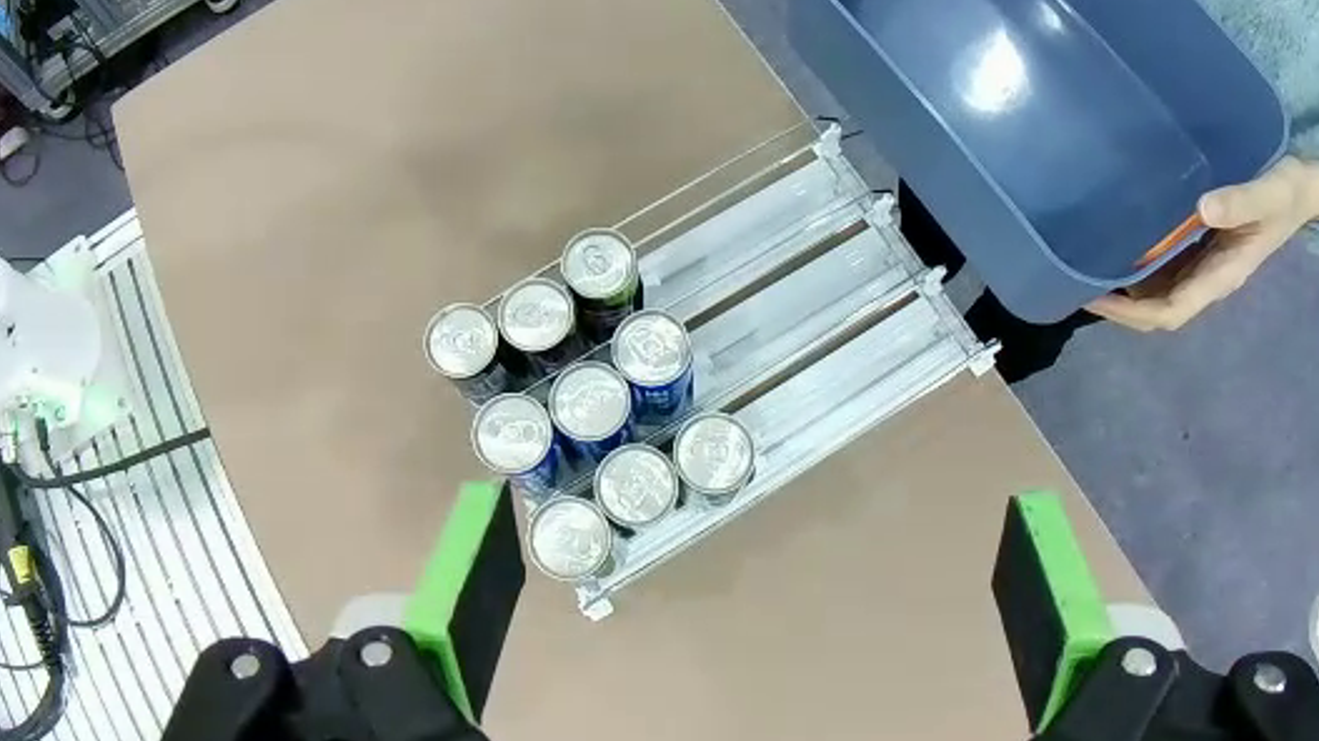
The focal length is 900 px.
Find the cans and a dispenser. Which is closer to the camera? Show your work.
Cans: at (574, 399), depth ≈ 55.8 cm
Dispenser: at (809, 264), depth ≈ 74.9 cm
Compare the depths: 55.8 < 74.9
Closer to the camera: cans
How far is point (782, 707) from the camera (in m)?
0.623
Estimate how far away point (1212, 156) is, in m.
0.512
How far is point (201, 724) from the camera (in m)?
0.079
